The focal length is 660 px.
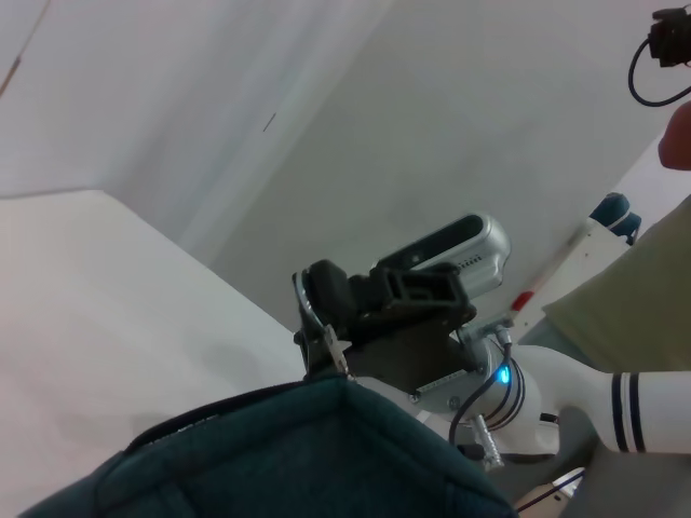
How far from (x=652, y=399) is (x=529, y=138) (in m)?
1.10

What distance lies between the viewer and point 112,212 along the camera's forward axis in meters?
0.76

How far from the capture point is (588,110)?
1449mm

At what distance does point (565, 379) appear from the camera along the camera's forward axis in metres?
0.46

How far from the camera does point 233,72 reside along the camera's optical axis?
859 mm

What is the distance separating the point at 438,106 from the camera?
145.4cm

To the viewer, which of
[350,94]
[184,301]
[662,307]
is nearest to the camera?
[184,301]

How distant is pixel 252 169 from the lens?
51.74 inches

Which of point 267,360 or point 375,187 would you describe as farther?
point 375,187

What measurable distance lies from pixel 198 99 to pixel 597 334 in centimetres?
62.0

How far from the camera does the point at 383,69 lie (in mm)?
1428

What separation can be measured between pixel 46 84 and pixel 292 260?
105.8 cm

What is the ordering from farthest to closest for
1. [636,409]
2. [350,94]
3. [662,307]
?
[350,94], [662,307], [636,409]

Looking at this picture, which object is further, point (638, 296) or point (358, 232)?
point (358, 232)

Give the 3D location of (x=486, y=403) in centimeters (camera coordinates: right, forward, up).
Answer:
(9.3, 41.6, -8.9)

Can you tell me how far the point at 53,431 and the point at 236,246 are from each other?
3.777 ft

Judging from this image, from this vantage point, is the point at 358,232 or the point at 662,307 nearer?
the point at 662,307

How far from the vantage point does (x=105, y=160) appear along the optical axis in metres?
0.73

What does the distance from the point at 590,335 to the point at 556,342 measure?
5.9 centimetres

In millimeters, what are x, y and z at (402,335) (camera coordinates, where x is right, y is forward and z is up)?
(36, 369, -41)

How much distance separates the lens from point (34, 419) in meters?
0.43

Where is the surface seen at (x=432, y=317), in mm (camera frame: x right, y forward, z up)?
(51, 360, -31)

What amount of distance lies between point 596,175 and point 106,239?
116.3 centimetres
